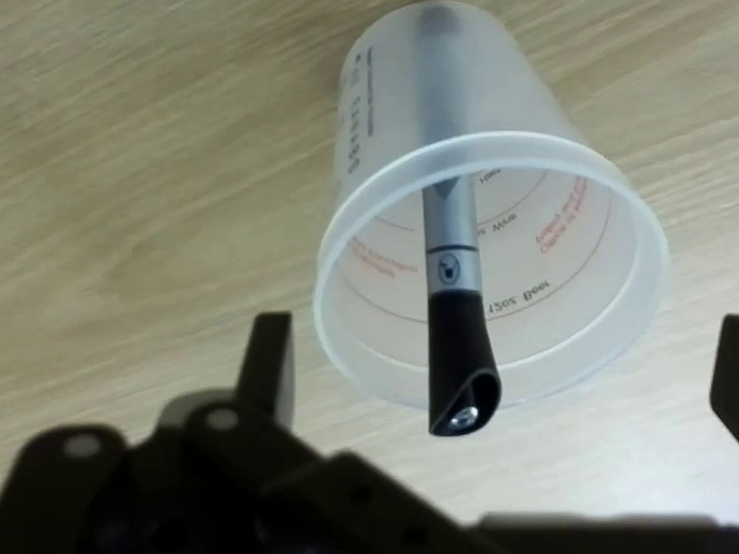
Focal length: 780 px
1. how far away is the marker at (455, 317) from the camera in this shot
Around 22.2 centimeters.
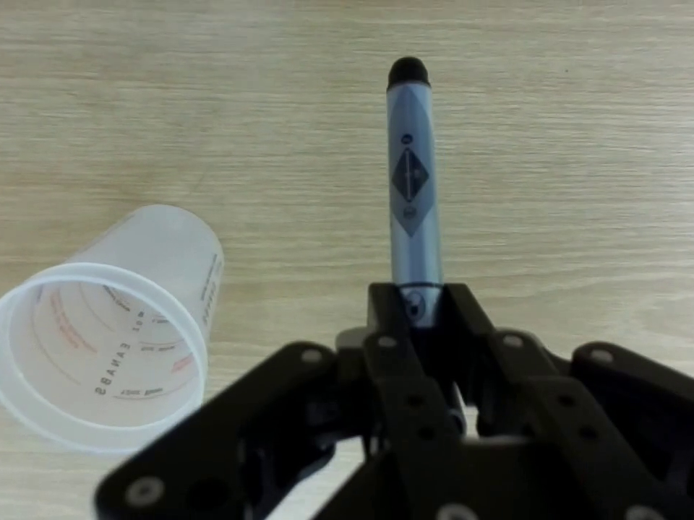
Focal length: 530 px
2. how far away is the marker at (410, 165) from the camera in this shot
Around 16.7 centimeters.
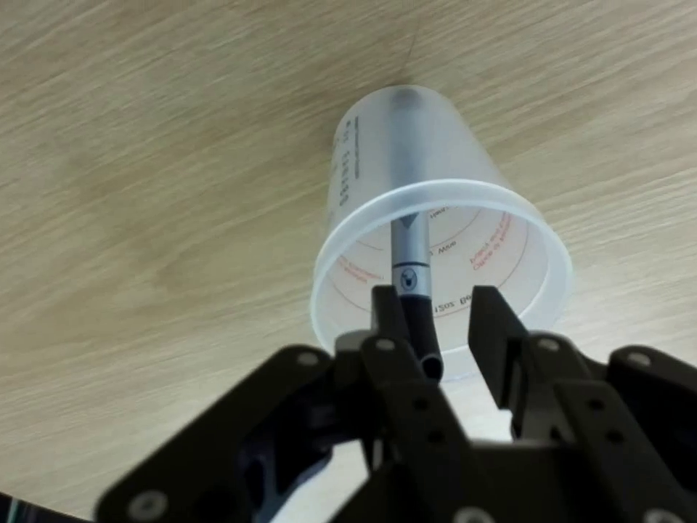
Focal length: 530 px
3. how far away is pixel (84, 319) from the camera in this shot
Around 33.2 centimeters.
